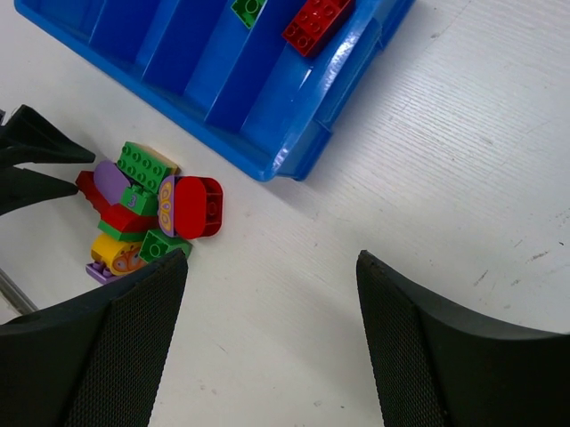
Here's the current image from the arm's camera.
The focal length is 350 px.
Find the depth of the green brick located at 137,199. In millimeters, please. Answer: Around 357 mm.
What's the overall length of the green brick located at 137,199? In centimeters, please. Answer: Around 3.8 cm.
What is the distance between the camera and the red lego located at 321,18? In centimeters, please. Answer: Around 29.4 cm.
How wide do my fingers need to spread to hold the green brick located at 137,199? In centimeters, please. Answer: Around 2.5 cm.
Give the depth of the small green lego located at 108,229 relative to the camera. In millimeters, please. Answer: Around 349 mm.
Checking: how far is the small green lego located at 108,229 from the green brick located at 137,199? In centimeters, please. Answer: Around 4.1 cm.
